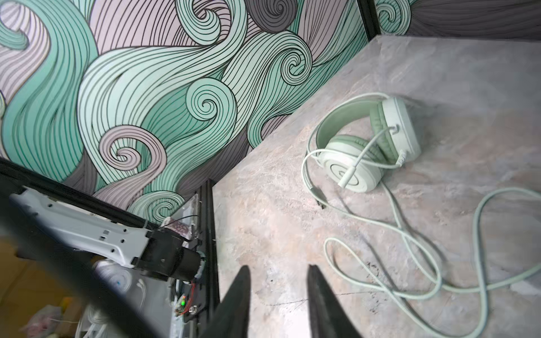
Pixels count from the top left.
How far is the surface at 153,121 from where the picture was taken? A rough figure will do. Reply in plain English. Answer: The depth of the surface at 153,121 is 57 cm.
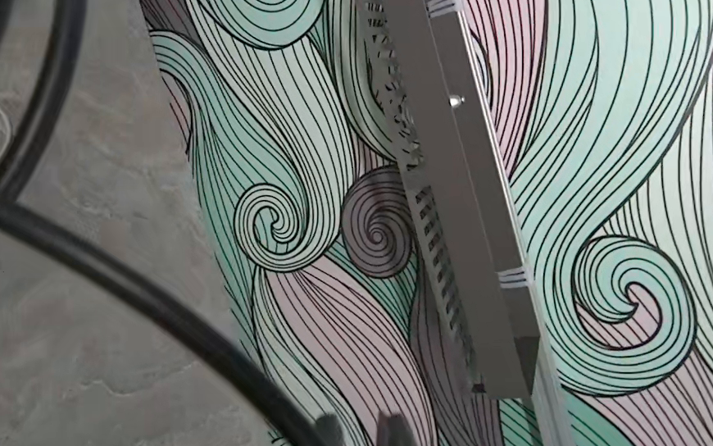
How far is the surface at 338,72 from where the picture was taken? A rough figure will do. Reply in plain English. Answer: The depth of the surface at 338,72 is 65 cm.
